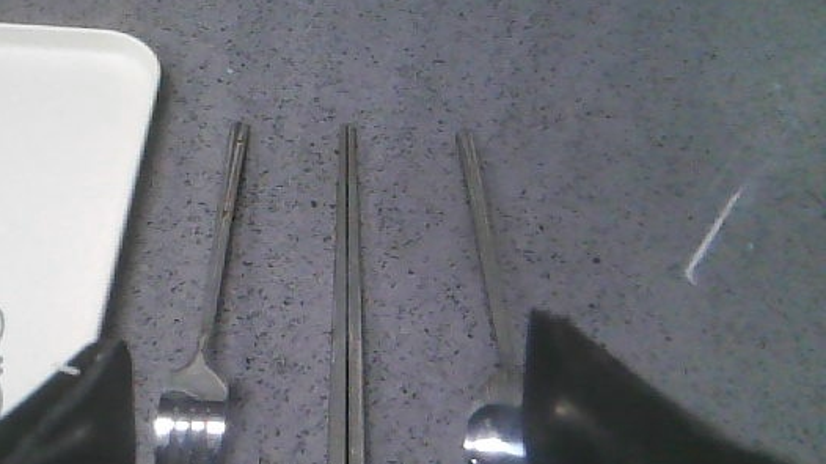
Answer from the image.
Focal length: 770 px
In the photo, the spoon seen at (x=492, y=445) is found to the right of the gripper.
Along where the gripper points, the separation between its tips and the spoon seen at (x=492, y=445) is 5.2 inches.
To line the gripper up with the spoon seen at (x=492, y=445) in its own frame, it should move 2.3 inches right and 4.6 inches down.
